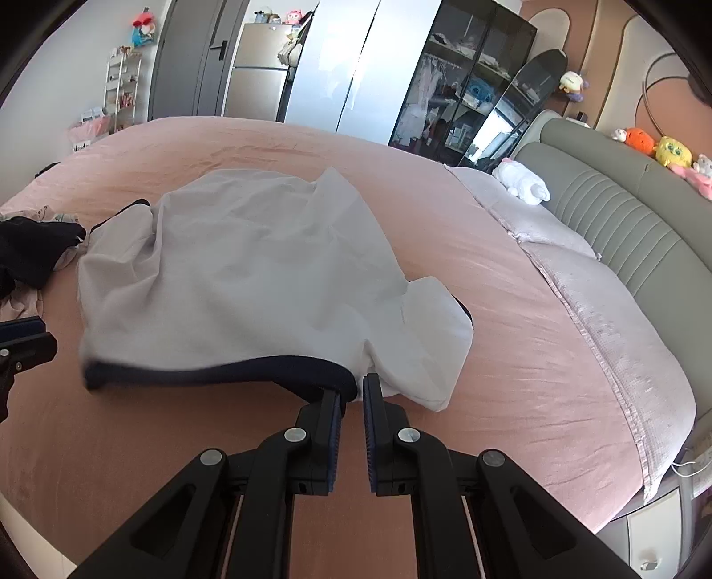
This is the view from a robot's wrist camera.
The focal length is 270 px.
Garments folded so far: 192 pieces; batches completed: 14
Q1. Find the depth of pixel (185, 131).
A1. 0.653 m

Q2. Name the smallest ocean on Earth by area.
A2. The Arctic Ocean

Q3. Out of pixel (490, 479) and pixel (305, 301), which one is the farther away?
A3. pixel (305, 301)

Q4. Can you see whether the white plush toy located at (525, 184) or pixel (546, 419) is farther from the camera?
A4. the white plush toy located at (525, 184)

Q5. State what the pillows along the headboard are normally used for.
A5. Resting the head while sleeping

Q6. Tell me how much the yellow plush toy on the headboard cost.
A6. Can't tell from the photo

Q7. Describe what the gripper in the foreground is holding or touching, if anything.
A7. The gripper's tips are at the dark edge of the white cloth.

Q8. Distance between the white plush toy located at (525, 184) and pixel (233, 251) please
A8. 1.123 m

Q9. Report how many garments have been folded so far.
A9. 192 pieces

